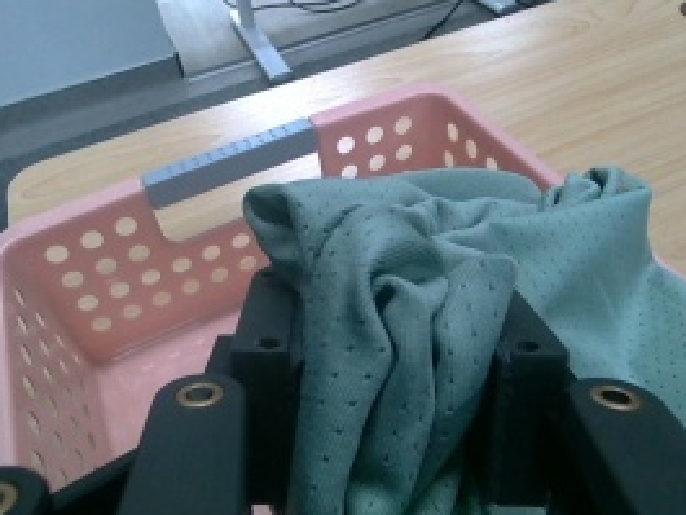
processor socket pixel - Can't see any processor socket
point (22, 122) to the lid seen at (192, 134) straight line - Not found
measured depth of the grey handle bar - 24.7 cm
